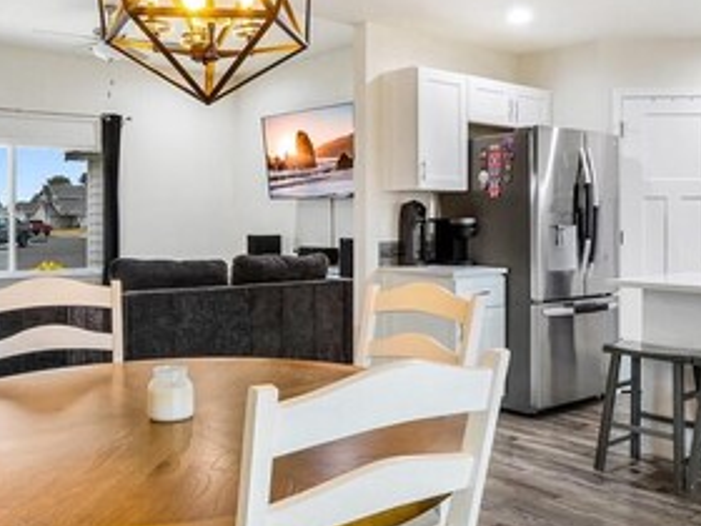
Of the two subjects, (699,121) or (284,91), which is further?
(284,91)

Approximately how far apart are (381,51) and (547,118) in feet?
4.88

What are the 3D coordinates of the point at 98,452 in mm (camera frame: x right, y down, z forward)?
(-441, 331, 1394)

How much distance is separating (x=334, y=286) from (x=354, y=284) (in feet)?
0.91

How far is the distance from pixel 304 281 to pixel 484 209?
4.60 feet

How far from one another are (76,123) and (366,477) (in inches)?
293

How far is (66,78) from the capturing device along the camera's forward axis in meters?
7.69

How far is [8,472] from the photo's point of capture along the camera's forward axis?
129 cm

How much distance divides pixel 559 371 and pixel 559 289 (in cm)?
50

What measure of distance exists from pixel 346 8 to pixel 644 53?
2205mm

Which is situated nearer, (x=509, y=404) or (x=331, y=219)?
(x=509, y=404)

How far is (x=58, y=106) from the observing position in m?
7.67

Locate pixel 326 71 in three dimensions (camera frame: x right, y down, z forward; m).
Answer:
(-0.22, -1.81, 7.30)

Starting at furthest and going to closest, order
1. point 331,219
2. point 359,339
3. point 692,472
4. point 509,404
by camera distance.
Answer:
point 331,219, point 509,404, point 692,472, point 359,339

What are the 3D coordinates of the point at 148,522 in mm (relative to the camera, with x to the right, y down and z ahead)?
(-274, 353, 1084)

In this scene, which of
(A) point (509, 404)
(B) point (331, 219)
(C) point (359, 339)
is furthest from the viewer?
(B) point (331, 219)

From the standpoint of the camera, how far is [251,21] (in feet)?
6.28

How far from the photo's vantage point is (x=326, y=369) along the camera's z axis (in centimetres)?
212

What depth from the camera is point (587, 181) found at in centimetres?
489

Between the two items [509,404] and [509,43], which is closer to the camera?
[509,404]

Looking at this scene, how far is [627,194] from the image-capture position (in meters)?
5.43

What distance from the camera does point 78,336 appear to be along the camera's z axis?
7.79 ft

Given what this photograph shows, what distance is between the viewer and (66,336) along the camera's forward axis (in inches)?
92.3
